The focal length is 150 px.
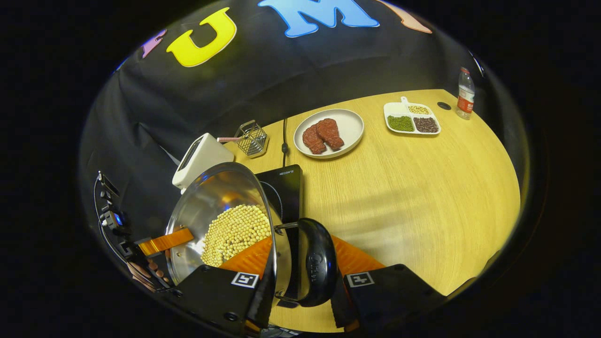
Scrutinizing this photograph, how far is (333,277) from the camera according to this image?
68mm

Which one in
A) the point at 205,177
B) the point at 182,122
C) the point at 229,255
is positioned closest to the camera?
the point at 229,255

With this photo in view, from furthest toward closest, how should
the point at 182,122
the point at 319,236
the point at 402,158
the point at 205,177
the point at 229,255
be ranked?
the point at 182,122, the point at 402,158, the point at 205,177, the point at 229,255, the point at 319,236

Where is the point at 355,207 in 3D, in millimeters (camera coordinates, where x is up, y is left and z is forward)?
(-77, -107, 278)

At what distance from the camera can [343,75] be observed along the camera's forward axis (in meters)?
0.421

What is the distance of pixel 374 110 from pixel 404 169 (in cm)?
27.0

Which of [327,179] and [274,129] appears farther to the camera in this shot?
[274,129]

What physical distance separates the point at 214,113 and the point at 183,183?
0.396m

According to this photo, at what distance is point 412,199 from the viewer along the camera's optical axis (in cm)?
22.9

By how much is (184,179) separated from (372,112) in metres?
0.623

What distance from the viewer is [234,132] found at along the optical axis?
2.099 ft

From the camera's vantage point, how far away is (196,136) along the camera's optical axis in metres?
0.613

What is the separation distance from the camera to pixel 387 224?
0.752ft

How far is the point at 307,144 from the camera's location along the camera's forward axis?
411 millimetres

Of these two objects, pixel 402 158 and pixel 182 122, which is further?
pixel 182 122

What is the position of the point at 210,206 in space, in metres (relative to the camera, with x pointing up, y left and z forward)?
(-0.072, 0.168, 0.237)

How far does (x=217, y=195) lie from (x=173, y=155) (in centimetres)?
73.9

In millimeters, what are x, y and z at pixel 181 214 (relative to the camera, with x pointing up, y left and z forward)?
(-94, 241, 220)

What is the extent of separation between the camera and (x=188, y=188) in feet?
0.745

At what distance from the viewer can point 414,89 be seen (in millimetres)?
391

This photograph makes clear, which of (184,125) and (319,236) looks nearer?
(319,236)

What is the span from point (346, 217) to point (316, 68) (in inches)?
20.81

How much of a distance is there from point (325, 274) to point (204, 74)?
28.37 inches
